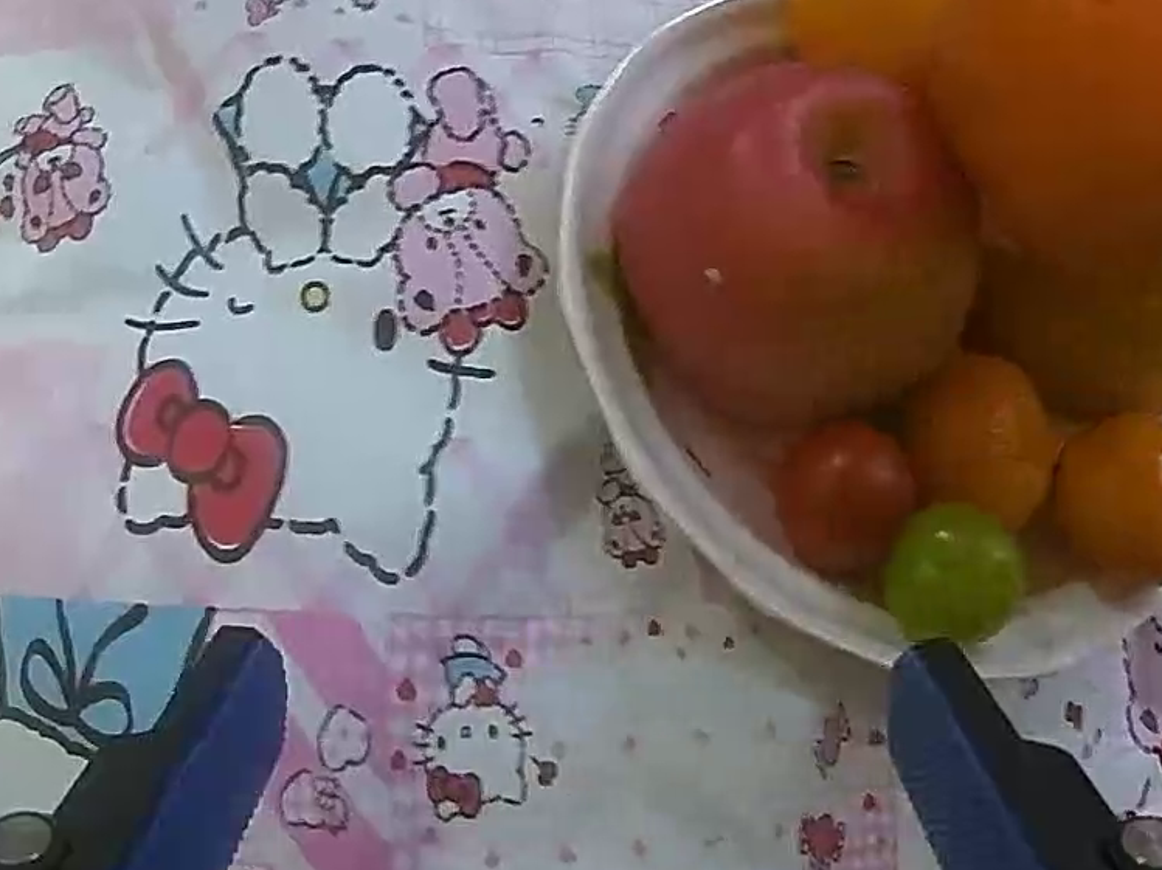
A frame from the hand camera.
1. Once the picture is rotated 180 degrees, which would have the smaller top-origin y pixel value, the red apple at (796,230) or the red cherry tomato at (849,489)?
the red cherry tomato
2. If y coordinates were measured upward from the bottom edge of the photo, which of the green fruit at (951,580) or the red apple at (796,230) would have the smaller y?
the green fruit
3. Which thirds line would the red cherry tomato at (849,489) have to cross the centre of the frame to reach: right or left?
left
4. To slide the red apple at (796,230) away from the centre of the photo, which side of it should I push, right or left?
left
